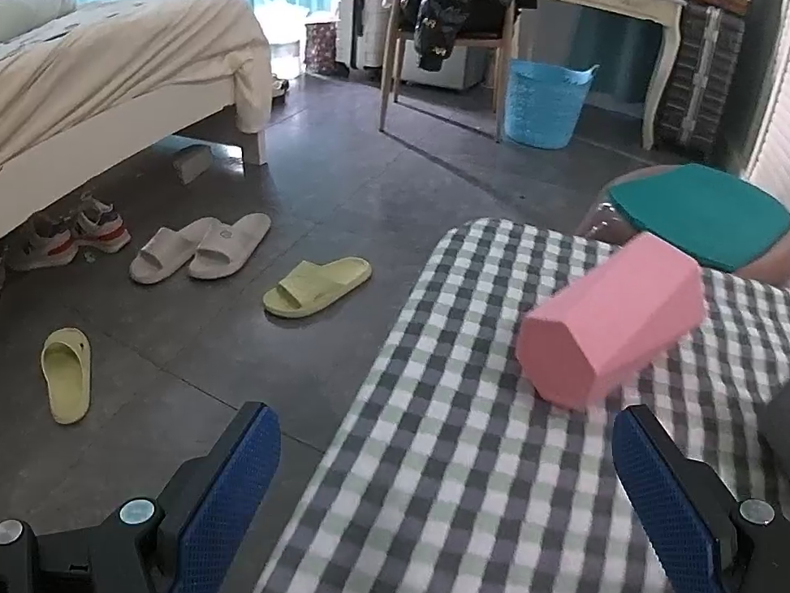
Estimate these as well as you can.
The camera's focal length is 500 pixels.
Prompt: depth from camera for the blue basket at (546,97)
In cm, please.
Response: 178 cm.

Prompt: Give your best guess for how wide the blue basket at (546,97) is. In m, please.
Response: 0.30 m.

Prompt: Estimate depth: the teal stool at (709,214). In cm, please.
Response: 54 cm.

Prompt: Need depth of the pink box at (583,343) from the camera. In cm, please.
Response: 21 cm.

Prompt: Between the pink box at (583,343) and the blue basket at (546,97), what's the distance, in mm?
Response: 1751 mm.

